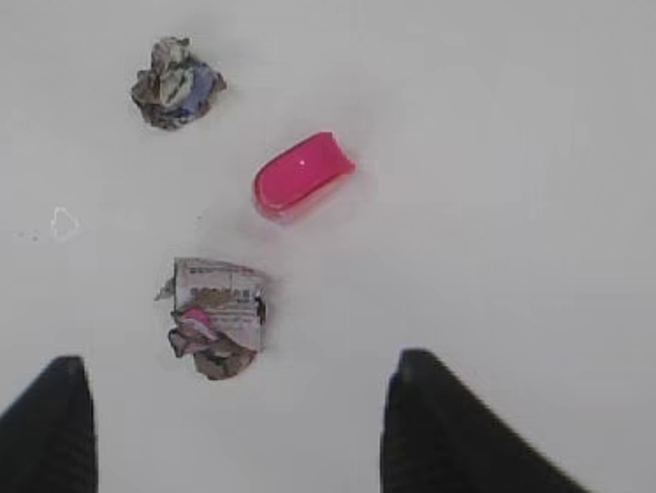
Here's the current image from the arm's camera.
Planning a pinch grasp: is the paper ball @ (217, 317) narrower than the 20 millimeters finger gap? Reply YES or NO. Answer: NO
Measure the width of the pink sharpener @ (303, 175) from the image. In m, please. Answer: 0.021 meters
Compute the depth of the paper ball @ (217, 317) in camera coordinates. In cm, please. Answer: 31.5 centimeters
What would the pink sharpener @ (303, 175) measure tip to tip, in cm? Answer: 3.9 centimeters
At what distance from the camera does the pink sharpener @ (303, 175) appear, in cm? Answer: 31.3 centimeters
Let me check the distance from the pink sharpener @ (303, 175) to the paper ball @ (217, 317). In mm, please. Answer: 61 millimeters
